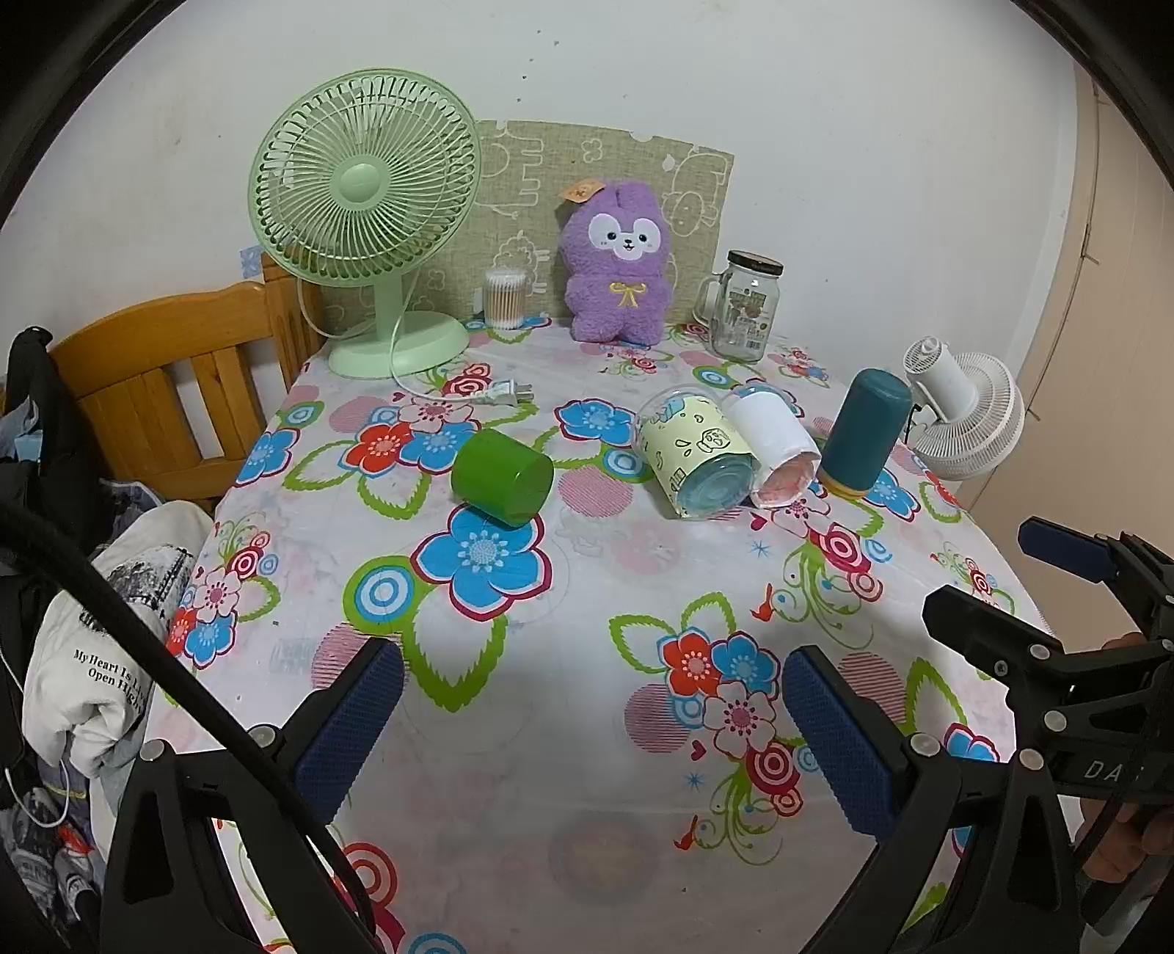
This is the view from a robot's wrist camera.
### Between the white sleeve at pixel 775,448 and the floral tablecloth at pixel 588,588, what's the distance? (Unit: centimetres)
~16.2cm.

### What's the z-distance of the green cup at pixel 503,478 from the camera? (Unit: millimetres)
~262mm.

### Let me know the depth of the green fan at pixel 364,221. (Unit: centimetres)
~28.8cm.

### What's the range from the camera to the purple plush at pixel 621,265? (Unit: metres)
~0.477m.

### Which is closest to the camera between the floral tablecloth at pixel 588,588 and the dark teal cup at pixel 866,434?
The floral tablecloth.

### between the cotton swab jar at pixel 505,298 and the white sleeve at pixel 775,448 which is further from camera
The cotton swab jar.

